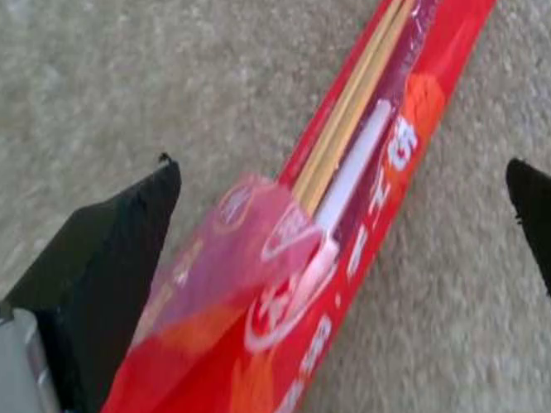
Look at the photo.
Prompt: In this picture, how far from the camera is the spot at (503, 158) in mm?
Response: 164mm

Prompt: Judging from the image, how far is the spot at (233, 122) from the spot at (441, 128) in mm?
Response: 88mm

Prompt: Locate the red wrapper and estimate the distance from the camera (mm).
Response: (362, 154), 139mm

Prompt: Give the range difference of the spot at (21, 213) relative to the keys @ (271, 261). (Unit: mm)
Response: not in the image

